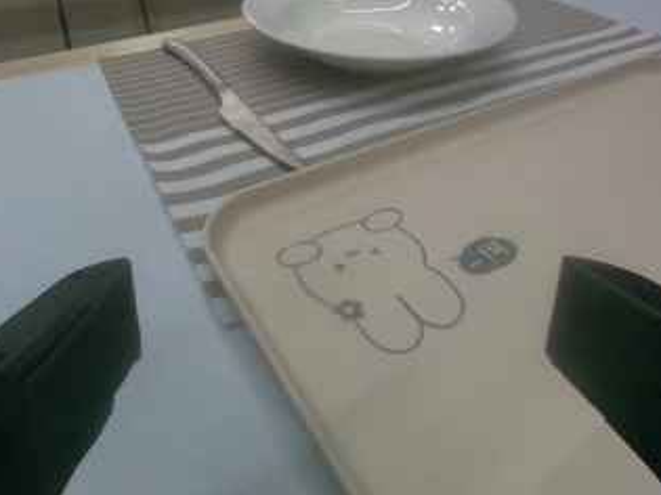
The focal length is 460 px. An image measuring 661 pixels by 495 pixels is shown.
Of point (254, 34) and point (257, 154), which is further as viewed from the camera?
point (254, 34)

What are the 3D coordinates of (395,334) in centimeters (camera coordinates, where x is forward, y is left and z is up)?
(18.1, -2.5, -3.4)

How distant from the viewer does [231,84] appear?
331mm

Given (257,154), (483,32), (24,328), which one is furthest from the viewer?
(483,32)

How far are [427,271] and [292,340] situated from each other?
6.9 centimetres

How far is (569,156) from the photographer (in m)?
0.273

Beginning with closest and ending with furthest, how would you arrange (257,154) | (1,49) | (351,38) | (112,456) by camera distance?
(112,456) < (257,154) < (351,38) < (1,49)

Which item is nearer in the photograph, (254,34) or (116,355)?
(116,355)

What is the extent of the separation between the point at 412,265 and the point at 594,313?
12.5cm

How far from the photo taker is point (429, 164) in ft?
0.857

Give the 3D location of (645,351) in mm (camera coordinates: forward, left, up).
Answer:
(73, -48, -16)

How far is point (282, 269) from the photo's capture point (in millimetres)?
201

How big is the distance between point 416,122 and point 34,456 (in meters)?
0.280

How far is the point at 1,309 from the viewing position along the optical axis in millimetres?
182

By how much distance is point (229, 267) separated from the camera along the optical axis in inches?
7.84

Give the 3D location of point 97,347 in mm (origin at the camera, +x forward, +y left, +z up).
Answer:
(73, 39, -17)

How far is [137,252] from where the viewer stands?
0.681ft

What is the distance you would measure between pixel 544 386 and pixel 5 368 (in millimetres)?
168

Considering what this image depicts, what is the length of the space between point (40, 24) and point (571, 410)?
4.755 feet

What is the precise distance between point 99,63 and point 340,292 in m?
0.301

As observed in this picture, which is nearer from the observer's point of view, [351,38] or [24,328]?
[24,328]

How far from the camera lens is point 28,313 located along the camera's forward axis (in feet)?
0.221

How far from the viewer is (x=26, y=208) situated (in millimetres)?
226
